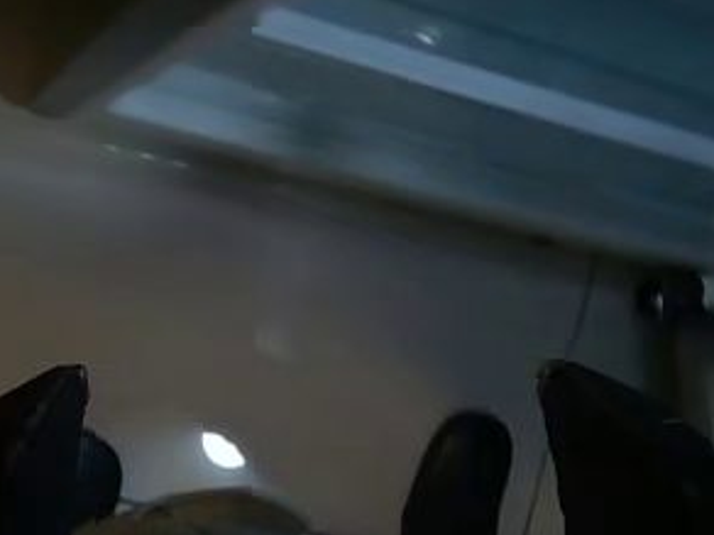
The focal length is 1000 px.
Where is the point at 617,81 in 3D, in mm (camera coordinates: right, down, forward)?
(115, -83, 462)

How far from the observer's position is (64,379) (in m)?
0.106

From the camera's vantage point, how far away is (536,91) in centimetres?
44.0

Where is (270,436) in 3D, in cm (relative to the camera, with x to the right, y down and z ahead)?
(-6.4, 12.2, 71.7)

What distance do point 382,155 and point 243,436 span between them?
0.228 meters

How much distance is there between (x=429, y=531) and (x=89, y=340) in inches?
11.49

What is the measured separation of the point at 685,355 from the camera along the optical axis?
801 mm

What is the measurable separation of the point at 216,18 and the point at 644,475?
0.238 metres

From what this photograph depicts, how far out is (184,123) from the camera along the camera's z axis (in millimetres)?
602

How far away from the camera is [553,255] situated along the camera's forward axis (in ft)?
2.655

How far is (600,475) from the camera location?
0.101 metres

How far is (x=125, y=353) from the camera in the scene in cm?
67.9

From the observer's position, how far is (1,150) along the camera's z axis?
2.110 ft

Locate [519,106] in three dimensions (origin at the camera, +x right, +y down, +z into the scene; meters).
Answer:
(0.068, -0.068, 0.434)

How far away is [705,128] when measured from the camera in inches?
18.81
